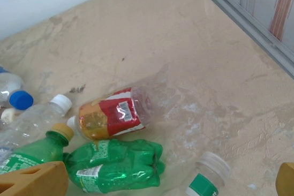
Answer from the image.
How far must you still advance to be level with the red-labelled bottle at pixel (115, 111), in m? 0.164
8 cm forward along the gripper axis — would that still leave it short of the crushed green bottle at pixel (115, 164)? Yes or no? yes
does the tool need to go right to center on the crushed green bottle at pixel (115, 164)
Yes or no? no
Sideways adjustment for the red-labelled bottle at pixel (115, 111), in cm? 7.3 to the left
